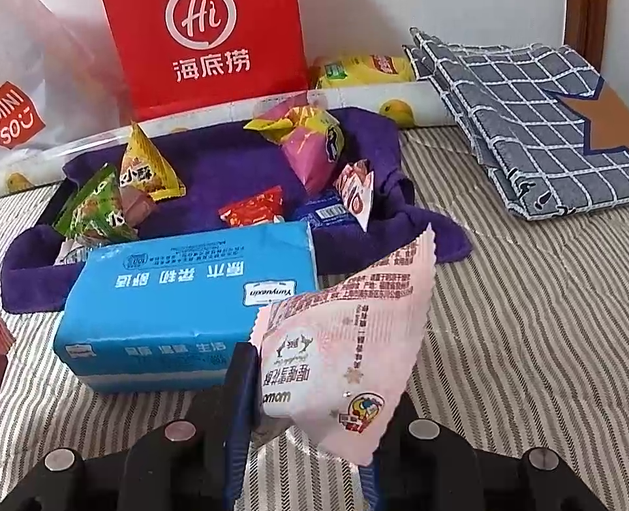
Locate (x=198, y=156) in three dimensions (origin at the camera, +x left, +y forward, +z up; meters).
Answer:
(0.129, 0.427, 0.111)

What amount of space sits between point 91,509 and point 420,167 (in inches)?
15.31

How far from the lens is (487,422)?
7.67 inches

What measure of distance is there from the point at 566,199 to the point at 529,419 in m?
0.199

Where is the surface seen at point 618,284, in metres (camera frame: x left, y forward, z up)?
(-0.243, 0.252, -0.024)

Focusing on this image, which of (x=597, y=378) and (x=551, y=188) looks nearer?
(x=597, y=378)

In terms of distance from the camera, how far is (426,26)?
52.0 cm

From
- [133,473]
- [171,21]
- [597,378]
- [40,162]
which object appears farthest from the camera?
[40,162]

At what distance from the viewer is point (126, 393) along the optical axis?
0.748 ft

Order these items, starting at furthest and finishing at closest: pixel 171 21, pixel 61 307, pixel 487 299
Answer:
pixel 171 21
pixel 61 307
pixel 487 299

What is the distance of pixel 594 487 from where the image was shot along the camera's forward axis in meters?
0.152

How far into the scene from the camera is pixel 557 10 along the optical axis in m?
0.486

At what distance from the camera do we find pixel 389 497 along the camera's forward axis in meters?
0.065

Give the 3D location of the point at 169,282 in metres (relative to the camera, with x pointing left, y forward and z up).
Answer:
(0.081, 0.213, -0.015)

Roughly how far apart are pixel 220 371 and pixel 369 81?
402 mm

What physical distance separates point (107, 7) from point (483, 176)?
0.463m

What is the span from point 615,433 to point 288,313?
8.57 inches

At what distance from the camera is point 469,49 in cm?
47.0

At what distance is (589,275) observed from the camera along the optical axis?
10.32 inches

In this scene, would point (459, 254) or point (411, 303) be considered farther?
point (459, 254)

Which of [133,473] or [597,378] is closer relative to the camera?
[133,473]

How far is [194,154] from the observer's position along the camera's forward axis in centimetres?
42.6

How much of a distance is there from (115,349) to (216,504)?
0.508 feet
